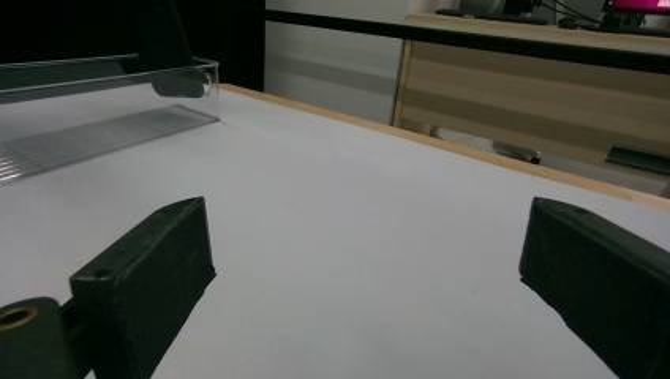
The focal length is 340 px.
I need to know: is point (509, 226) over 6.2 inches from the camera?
Yep
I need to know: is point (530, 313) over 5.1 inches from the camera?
Yep
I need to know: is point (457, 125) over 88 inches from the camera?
Nope
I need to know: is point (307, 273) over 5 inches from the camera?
Yep
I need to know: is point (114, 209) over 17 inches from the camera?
Nope
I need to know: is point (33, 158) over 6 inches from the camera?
Yep
